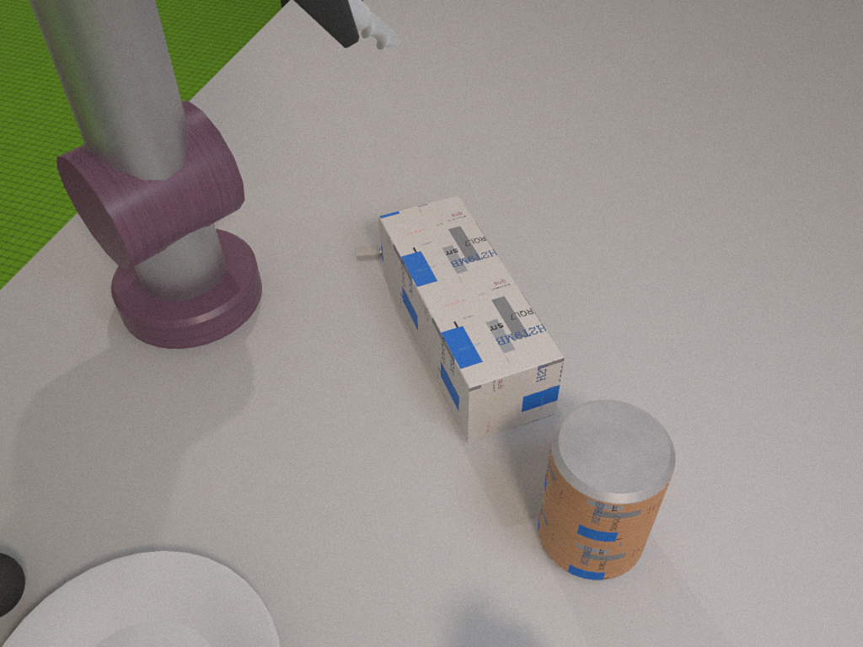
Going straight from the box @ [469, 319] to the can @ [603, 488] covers 7.4 in.
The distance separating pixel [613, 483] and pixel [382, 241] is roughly 12.8 in.
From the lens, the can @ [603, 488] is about 18.1 in away.
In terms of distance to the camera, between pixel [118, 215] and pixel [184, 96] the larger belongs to pixel [184, 96].
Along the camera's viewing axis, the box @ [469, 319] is 23.7 in out.
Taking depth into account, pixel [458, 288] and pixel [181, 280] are 9.0 in apart.
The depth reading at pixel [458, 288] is 24.6 in.
